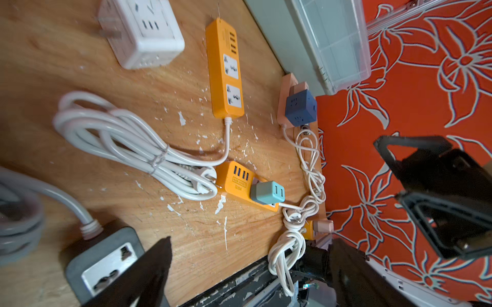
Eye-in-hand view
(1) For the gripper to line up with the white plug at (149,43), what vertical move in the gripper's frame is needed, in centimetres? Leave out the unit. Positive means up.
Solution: 10
